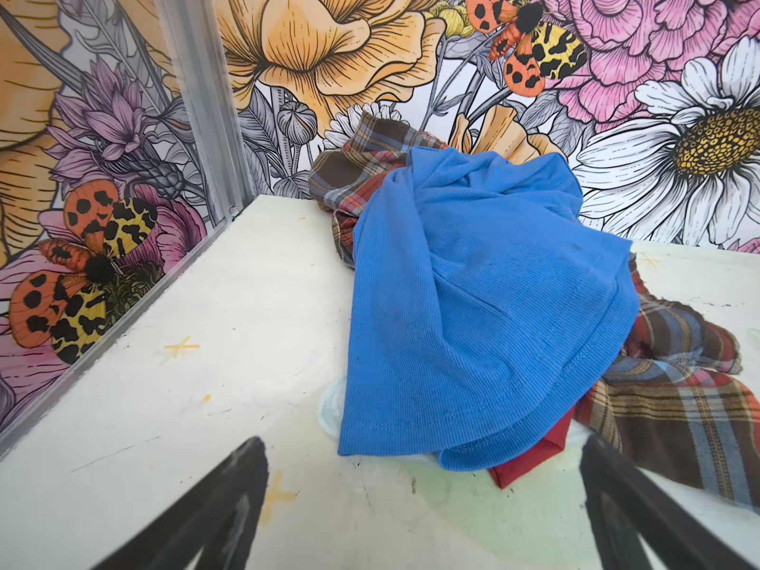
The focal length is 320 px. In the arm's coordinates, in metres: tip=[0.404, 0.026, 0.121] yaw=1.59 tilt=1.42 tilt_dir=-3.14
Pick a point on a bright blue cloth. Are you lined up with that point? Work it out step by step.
Bright blue cloth: pixel (473, 306)
Where the gripper would land if lowered vertically: below the picture
Offset right in the picture ≈ 0.036 m
Offset up in the picture ≈ 0.107 m
Picture right, in the arm's axes = (cos(yaw), sin(yaw)) = (cos(1.59), sin(1.59)) = (-0.019, 1.000)
Picture up, in the arm's axes = (-sin(yaw), cos(yaw)) = (-1.000, -0.019)
Move = offset right × picture right + offset up × picture up = 0.036 × (-0.019, 1.000) + 0.107 × (-1.000, -0.019) = (-0.108, 0.034) m
New position = tip + move = (0.404, 0.026) + (-0.108, 0.034) = (0.296, 0.060) m
Length of the move = √((-0.108)² + 0.034²) = 0.113 m
Lined up (within 0.02 m)? 0.113 ≥ 0.02, so no
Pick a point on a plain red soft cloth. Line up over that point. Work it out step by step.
Plain red soft cloth: pixel (527, 460)
Where the gripper would land if lowered vertically: below the picture
Offset right in the picture ≈ 0.076 m
Offset up in the picture ≈ 0.052 m
Picture right, in the arm's axes = (cos(yaw), sin(yaw)) = (cos(1.59), sin(1.59)) = (-0.019, 1.000)
Picture up, in the arm's axes = (-sin(yaw), cos(yaw)) = (-1.000, -0.019)
Move = offset right × picture right + offset up × picture up = 0.076 × (-0.019, 1.000) + 0.052 × (-1.000, -0.019) = (-0.053, 0.075) m
New position = tip + move = (0.404, 0.026) + (-0.053, 0.075) = (0.351, 0.101) m
Length of the move = √((-0.053)² + 0.075²) = 0.092 m
Already lined up (within 0.02 m)? 0.092 ≥ 0.02, so no
